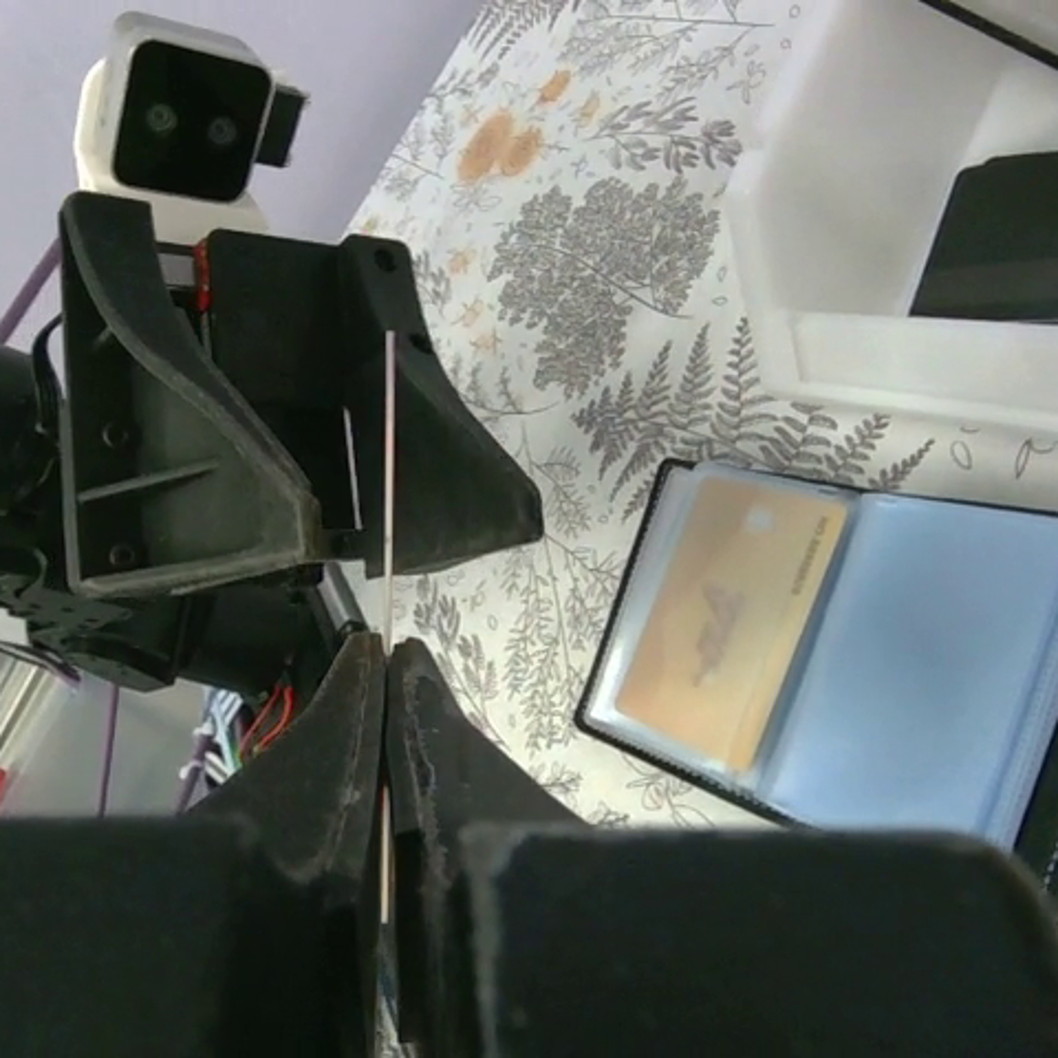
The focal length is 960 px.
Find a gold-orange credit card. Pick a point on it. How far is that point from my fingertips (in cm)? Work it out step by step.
Where the fingertips would meet: pixel (389, 657), depth: about 14.9 cm
Gold-orange credit card: pixel (726, 622), depth: about 30.1 cm
Ahead = object depth - fingertip depth = 30.1 - 14.9 = 15.2 cm
Right of the fingertips: about 10.6 cm
Down from the fingertips: about 0.8 cm
Distance = sqrt(ahead^2 + right^2 + down^2) = sqrt(15.2^2 + 10.6^2 + 0.8^2) = 18.5 cm
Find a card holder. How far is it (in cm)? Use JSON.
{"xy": [1043, 748], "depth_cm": 22.4}
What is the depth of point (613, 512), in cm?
37.6
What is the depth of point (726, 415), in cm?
34.7
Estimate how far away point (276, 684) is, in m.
0.509
